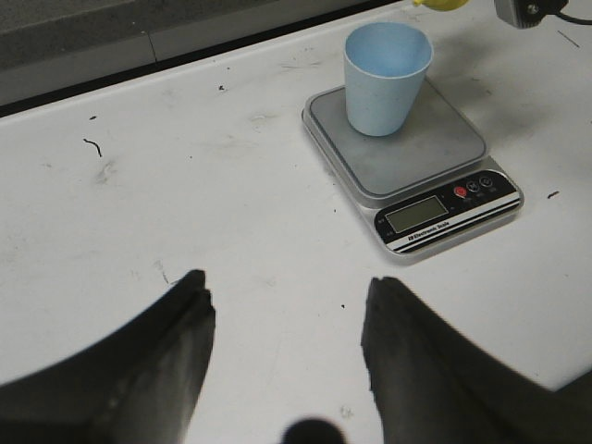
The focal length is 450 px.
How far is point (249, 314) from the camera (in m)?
0.379
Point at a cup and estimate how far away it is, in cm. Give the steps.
Position in the image: (387, 55)
Edges: (388, 22), (388, 133)
Size in the image = 133 − 22 = 111 px
Actual size ≈ 9.8 cm
Distance from the camera = focal length × actual size ÷ size in the image = 450 × 9.8 ÷ 111 = 39.7 cm
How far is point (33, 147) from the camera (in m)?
0.486
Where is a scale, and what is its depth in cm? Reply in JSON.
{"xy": [426, 185], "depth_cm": 41.9}
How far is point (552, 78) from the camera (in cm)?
54.4
